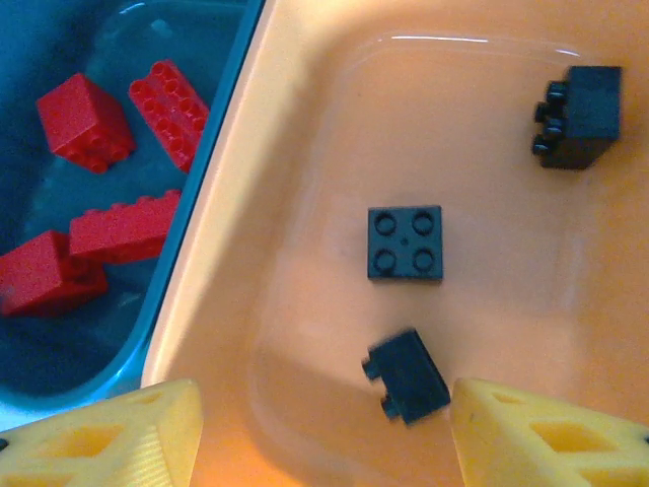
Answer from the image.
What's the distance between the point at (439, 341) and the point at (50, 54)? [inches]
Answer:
10.9 inches
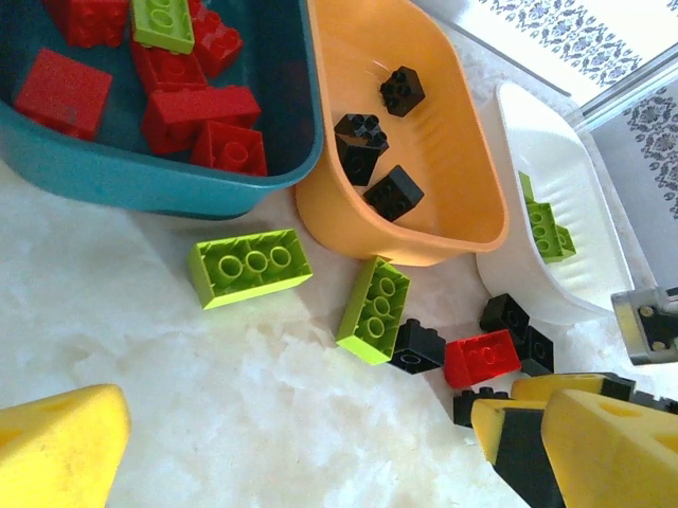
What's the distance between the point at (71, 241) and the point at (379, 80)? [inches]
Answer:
12.4 inches
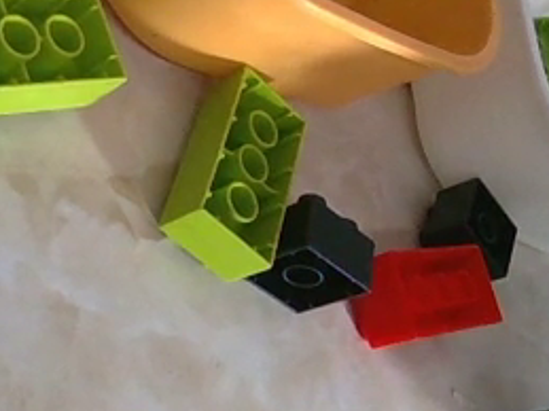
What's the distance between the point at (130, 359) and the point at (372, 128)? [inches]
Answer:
7.0 inches
